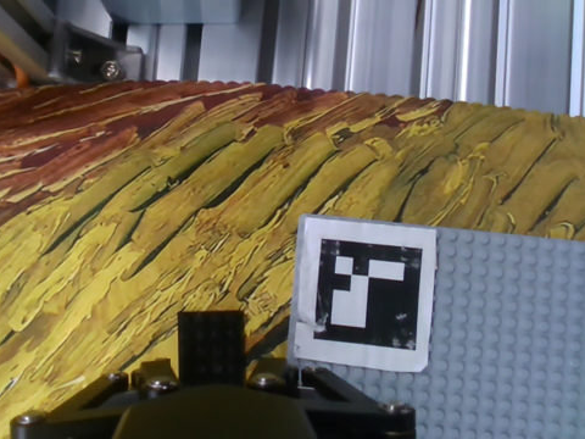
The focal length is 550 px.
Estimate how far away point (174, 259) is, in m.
0.281
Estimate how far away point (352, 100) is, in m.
0.284
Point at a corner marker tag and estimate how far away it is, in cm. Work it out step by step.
Pixel: (367, 260)
Edges: (357, 365), (369, 222)
Size in the image = √((369 − 357)² + (365 − 222)²) = 144 px
Actual size ≈ 7.1 cm
Depth = focal length × actual size ÷ size in the image = 550 × 7.1 ÷ 144 = 27.1 cm
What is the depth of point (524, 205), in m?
0.276
